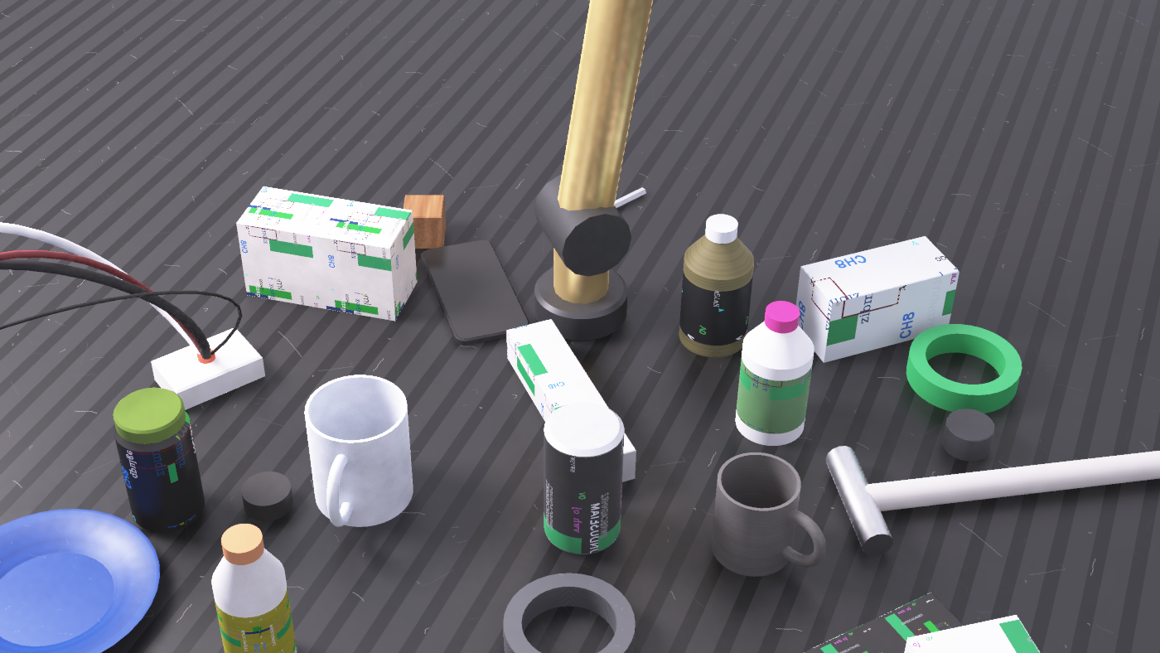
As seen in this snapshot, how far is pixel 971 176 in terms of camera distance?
6.046ft

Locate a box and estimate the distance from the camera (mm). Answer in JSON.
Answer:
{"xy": [875, 297], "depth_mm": 1554}

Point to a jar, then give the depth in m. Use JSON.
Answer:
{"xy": [158, 459], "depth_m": 1.336}

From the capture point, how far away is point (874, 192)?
1815 millimetres

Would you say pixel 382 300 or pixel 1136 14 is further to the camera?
pixel 1136 14

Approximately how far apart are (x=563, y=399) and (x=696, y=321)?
170mm

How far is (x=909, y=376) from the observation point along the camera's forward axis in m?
1.56

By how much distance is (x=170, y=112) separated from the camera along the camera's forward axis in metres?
1.93

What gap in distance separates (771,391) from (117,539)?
0.58 metres

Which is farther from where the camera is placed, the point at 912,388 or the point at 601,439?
the point at 912,388

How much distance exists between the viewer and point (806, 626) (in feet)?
4.34

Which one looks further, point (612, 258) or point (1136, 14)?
point (1136, 14)

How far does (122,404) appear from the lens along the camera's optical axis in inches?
52.87

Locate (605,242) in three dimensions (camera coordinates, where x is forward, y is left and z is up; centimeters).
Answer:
(154.1, -2.4, 8.0)

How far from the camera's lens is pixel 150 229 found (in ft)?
5.72

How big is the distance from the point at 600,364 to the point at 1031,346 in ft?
1.41

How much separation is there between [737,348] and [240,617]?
59.1cm

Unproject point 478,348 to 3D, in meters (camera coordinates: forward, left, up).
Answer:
(1.594, 0.100, -0.022)

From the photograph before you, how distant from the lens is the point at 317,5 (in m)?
2.14
